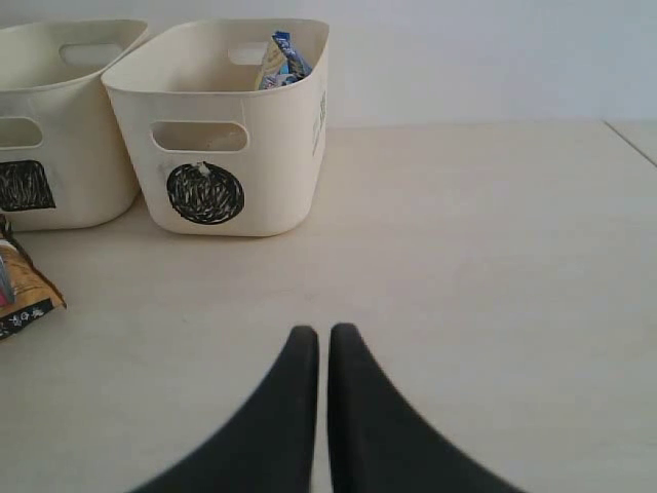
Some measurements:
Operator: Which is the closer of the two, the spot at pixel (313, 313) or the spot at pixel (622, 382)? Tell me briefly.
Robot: The spot at pixel (622, 382), it seems.
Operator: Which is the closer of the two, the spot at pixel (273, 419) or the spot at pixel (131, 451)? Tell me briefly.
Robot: The spot at pixel (273, 419), it seems.
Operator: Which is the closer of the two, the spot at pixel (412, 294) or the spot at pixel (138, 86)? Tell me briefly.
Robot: The spot at pixel (412, 294), it seems.
